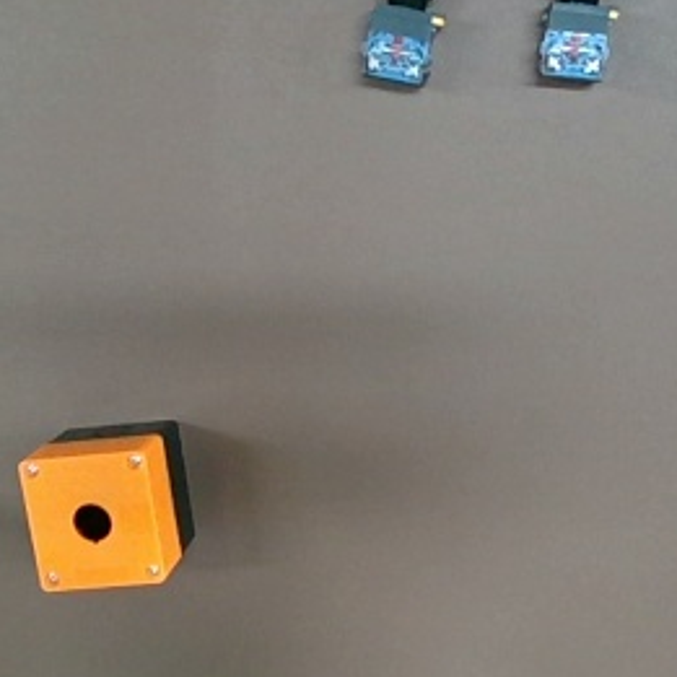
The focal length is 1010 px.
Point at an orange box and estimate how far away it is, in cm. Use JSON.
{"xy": [107, 509], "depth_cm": 55.4}
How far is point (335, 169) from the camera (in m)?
0.579
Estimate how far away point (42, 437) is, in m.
0.613
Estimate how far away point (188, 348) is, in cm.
60.1
